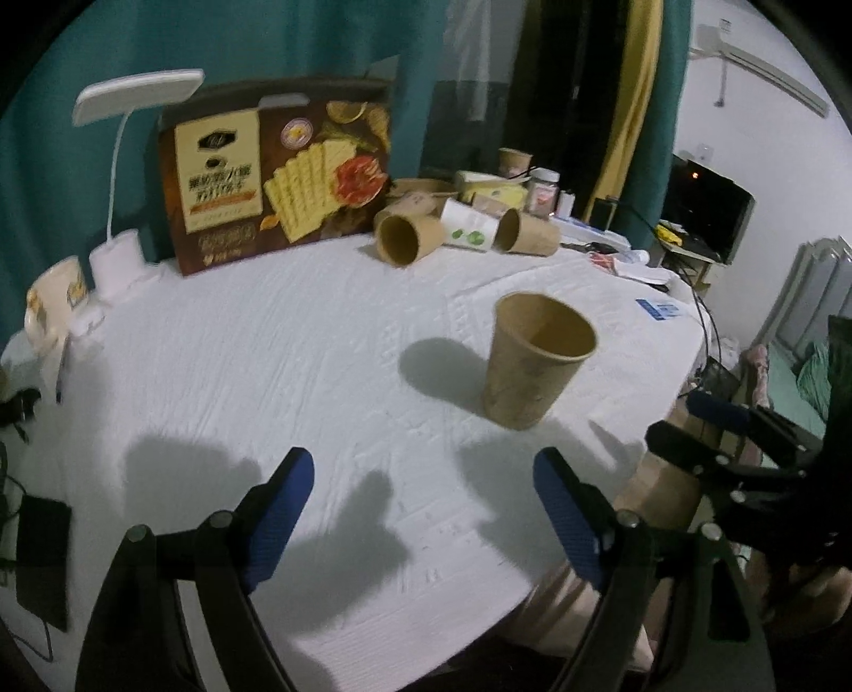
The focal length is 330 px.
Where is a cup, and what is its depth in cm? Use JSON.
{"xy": [519, 382], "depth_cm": 20.4}
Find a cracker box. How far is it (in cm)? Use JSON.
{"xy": [267, 166], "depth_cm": 33.8}
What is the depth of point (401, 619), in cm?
13.6
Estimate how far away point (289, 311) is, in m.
0.322
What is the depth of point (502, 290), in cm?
39.6
